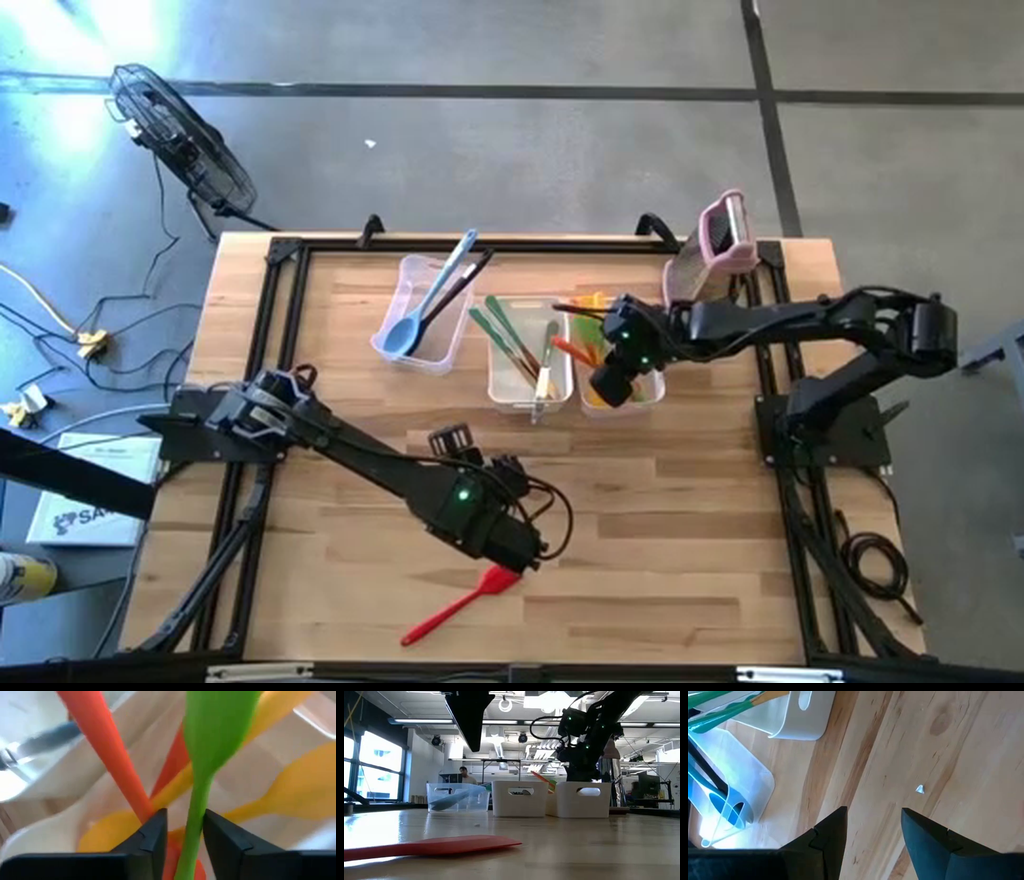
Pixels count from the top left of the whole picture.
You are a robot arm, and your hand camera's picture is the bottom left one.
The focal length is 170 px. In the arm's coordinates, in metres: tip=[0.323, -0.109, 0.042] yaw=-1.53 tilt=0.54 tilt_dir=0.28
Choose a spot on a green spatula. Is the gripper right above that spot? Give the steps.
Green spatula: pixel (210, 759)
Going straight down, the gripper lands at: (187, 814)
Gap right in the picture ≈ 0.012 m
Gap up in the picture ≈ 0.027 m
Picture right, in the arm's axes = (cos(yaw), sin(yaw)) = (cos(-1.53), sin(-1.53)) = (0.041, -0.999)
Picture up, in the arm's axes = (-sin(yaw), cos(yaw)) = (0.999, 0.041)
Move = gap right × picture right + gap up × picture up = 0.012 × (0.041, -0.999) + 0.027 × (0.999, 0.041) = (0.027, -0.011) m
Target = tip + move = (0.323, -0.109) + (0.027, -0.011) = (0.350, -0.120) m
Length of the move = √(0.027² + (-0.011)²) = 0.029 m
Lined up (within 0.02 m)? 0.029 ≥ 0.02, so no
